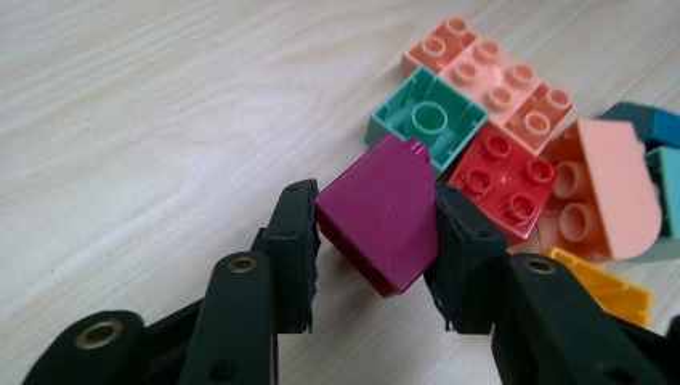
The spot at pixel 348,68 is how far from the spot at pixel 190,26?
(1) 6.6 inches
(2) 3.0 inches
(2) 3.0 inches
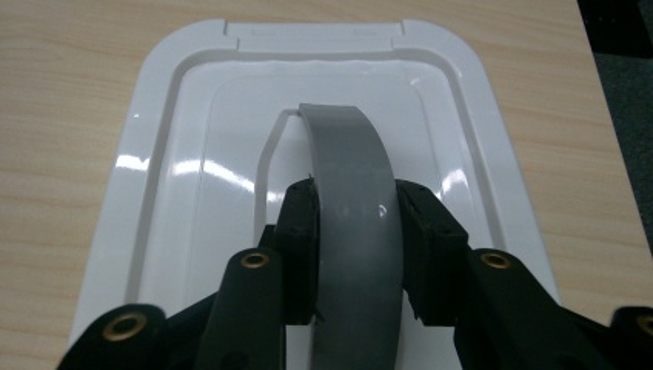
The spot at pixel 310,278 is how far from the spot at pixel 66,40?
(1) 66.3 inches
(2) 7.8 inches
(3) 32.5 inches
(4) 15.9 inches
(2) 7.8 inches
